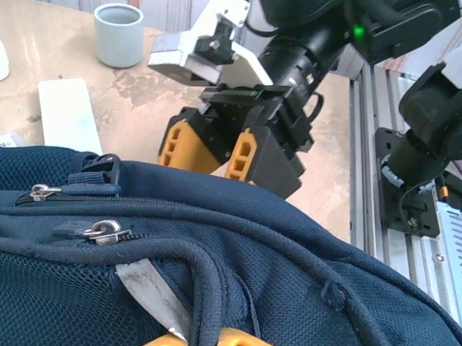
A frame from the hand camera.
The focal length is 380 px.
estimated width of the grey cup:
71 mm
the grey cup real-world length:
100 mm
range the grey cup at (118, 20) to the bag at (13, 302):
599 mm
